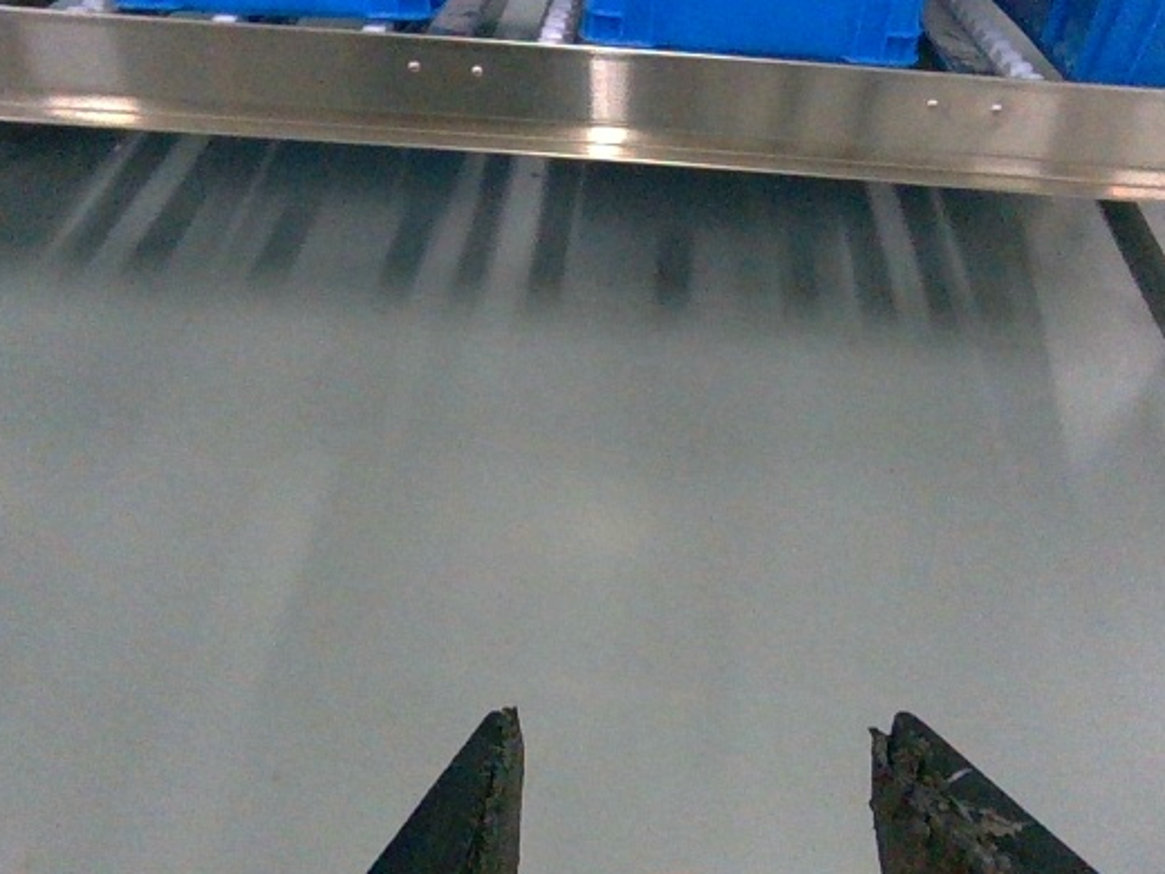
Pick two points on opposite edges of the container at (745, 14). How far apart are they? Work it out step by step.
Actual size ~ 30.6 cm
Endpoints: (583, 14), (919, 14)
Size in pixels = 919 - 583 = 336 px
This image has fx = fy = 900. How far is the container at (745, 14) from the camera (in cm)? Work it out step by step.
Depth = focal length * actual size / size in pixels = 900 * 30.6 / 336 = 82.0 cm
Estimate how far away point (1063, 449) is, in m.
1.02
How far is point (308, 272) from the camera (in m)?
1.18
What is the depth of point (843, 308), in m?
1.17
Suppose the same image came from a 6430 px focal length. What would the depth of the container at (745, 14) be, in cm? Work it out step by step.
Depth = focal length * actual size / size in pixels = 6430 * 30.6 / 336 = 585.6 cm
